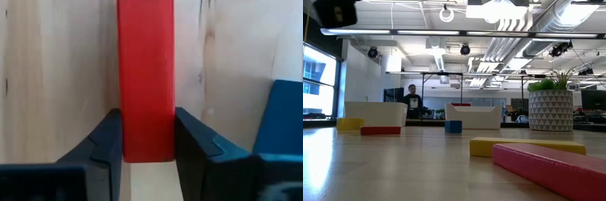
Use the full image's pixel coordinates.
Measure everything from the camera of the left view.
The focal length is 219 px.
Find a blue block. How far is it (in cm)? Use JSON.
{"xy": [294, 126], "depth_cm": 9.2}
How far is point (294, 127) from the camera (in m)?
0.092
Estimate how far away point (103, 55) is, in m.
0.107
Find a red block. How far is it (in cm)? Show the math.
Pixel: (145, 60)
Opposite edges: (119, 77), (174, 76)
Size in the image = √((174 - 119)² + (77 - 76)²) = 55 px
Real size ≈ 2.3 cm
Depth = focal length · real size / size in the image = 219 · 2.3 / 55 = 9.2 cm
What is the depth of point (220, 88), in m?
0.107
